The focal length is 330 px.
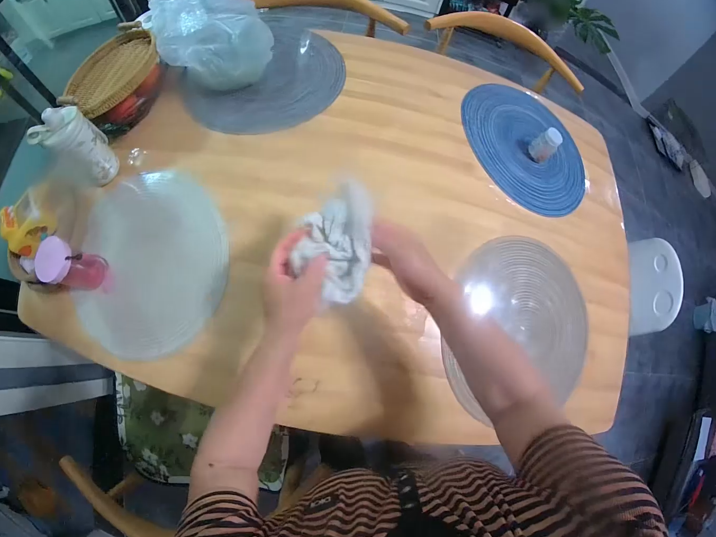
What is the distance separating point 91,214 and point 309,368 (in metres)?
0.503

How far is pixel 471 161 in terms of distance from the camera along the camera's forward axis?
0.596 meters

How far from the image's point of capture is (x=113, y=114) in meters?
0.470

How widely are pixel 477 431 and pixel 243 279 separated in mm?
447

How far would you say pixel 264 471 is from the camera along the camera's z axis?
704mm

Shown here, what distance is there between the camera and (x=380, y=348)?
1.679ft

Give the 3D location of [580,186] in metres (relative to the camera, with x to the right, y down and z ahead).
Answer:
(0.534, -0.194, 0.626)

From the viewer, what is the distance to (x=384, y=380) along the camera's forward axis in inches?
19.54

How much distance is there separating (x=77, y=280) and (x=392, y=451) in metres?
0.615

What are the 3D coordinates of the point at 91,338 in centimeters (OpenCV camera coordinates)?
(-47.5, 12.4, 43.5)

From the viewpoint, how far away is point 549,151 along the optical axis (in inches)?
22.90

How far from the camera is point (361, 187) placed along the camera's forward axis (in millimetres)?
395

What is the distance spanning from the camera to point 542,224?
1.892 feet

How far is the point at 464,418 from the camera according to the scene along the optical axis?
0.471 m

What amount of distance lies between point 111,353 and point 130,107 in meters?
0.485

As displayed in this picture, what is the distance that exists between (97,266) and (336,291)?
17.17 inches

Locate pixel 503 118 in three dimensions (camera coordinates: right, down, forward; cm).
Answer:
(34.2, -33.9, 64.0)

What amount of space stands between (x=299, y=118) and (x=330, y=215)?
0.289 meters
